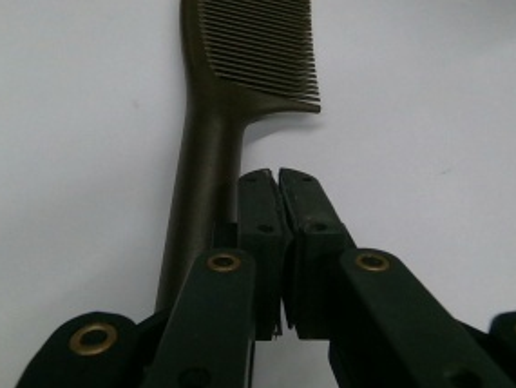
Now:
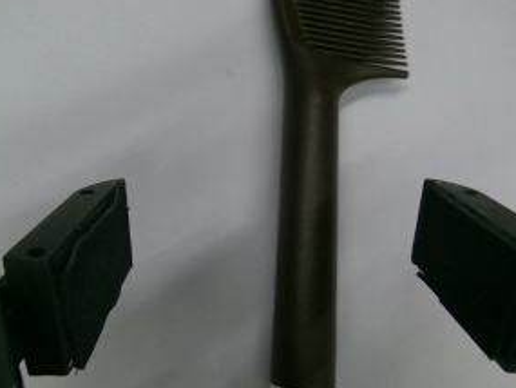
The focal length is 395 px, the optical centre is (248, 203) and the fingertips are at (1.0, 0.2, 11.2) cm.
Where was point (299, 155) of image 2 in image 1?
[193, 179]
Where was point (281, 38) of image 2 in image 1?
[187, 69]
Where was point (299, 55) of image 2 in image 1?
[202, 82]
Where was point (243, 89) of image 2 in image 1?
[147, 119]
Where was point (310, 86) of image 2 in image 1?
[211, 110]
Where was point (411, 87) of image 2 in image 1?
[328, 126]
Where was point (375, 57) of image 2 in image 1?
[285, 91]
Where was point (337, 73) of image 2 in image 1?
[243, 102]
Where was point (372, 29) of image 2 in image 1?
[283, 67]
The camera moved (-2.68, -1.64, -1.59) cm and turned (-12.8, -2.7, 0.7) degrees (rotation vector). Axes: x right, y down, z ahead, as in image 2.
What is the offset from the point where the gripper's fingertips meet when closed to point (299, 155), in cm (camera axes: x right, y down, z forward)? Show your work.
Match in image 1: (193, 179)
Lens distortion: small
Corrected for the turn = (193, 179) rotated by (12.8, 2.7, -0.7) degrees = (209, 89)
Shift in x = 209 - 299 = -90 px
Pixels from centre = 209 - 248 = -39 px
Depth = (focal length · move right - pixels from centre · move ahead) / shift = (395 · (-2.68) - (-39) · (-1.59)) / (-90) = (-1058.6 - 62.01) / (-90) = -1120.61 / (-90) = 12.5 cm
Right of the camera = (x - centre x) · depth / focal length = (299 - 248) · 12.5 / 395 = 1.6 cm
Down from the camera = (y - centre y) · depth / focal length = (155 - 203) · 12.5 / 395 = -1.5 cm
From the fingertips = (right, down, depth) - fingertips = (1.6, -1.5, 12.5) - (1.0, 0.2, 11.2) = (0.6, -1.7, 1.3) cm
Would the fingertips close on that exact spot? no
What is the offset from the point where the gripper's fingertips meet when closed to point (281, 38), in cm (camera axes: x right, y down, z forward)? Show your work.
Match in image 1: (187, 69)
Lens distortion: small
Corrected for the turn = (187, 69) rotated by (12.8, 2.7, -0.7) degrees = (198, -37)
Shift in x = 198 - 281 = -83 px
Pixels from centre = 198 - 248 = -50 px
Depth = (focal length · move right - pixels from centre · move ahead) / shift = (395 · (-2.68) - (-50) · (-1.59)) / (-83) = (-1058.6 - 79.5) / (-83) = -1138.1 / (-83) = 13.7 cm
Right of the camera = (x - centre x) · depth / focal length = (281 - 248) · 13.7 / 395 = 1.1 cm
Down from the camera = (y - centre y) · depth / focal length = (38 - 203) · 13.7 / 395 = -5.7 cm
From the fingertips = (right, down, depth) - fingertips = (1.1, -5.7, 13.7) - (1.0, 0.2, 11.2) = (0.1, -5.9, 2.5) cm
Would the fingertips close on that exact spot? no
